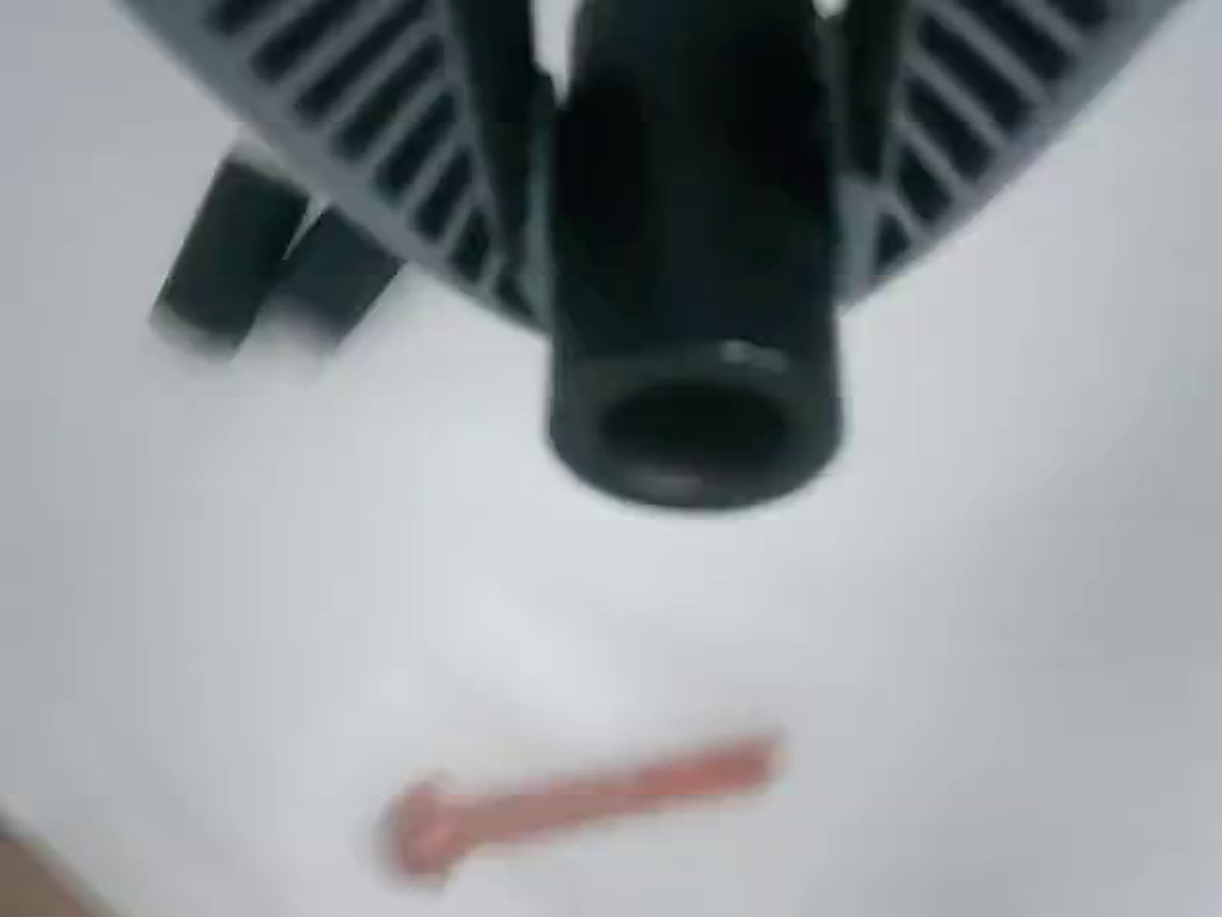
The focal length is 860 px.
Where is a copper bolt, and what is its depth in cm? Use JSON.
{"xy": [443, 830], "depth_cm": 31.3}
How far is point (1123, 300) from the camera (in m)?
0.329
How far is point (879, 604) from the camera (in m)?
0.318
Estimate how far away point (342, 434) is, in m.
0.339
